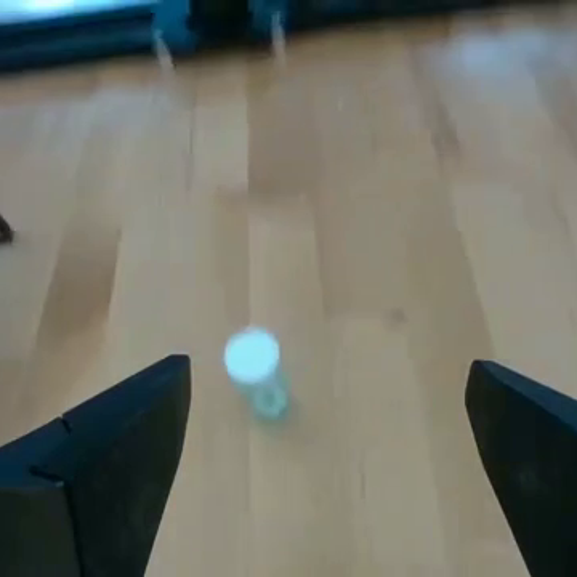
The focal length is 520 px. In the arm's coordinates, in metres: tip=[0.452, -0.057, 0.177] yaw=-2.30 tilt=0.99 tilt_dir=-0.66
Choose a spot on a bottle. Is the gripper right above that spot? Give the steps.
Bottle: at (254, 374)
Where the gripper would land: (341, 548)
Error right in the image ≈ -0.036 m
Error up in the image ≈ 0.063 m
Image right, in the arm's axes = (cos(yaw), sin(yaw)) = (cos(-2.30), sin(-2.30)) = (-0.666, -0.746)
Image up, in the arm's axes = (-sin(yaw), cos(yaw)) = (0.746, -0.666)
Move = error right · image right + error up · image up = -0.036 · (-0.666, -0.746) + 0.063 · (0.746, -0.666) = (0.071, -0.015) m
Target = tip + move = (0.452, -0.057) + (0.071, -0.015) = (0.523, -0.072) m
Distance to move = √(0.071² + (-0.015)²) = 0.073 m
Lined up (within 0.02 m)? 0.073 ≥ 0.02, so no
